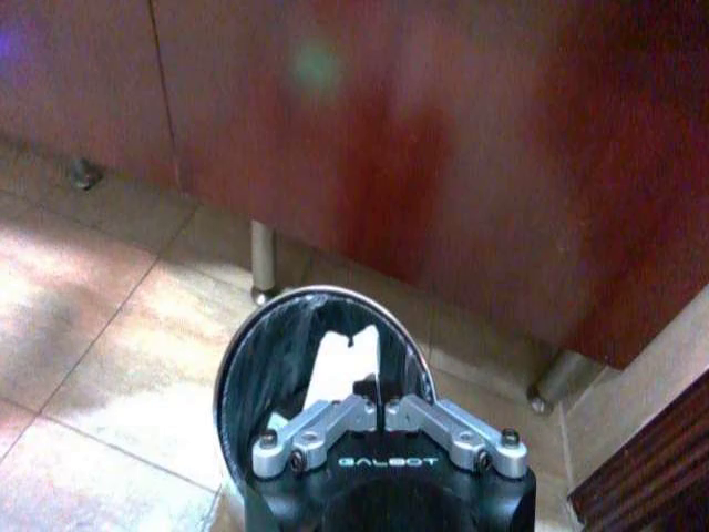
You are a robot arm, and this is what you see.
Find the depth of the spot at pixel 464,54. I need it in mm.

409 millimeters from the camera.

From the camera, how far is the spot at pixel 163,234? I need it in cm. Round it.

Around 83 centimeters.

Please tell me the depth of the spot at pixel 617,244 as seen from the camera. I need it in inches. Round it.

Approximately 19 inches.

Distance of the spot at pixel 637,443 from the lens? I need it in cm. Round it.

The depth is 50 centimeters.

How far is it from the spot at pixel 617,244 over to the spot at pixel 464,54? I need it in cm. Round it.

Best guess: 28 centimeters.

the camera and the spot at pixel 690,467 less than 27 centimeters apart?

no

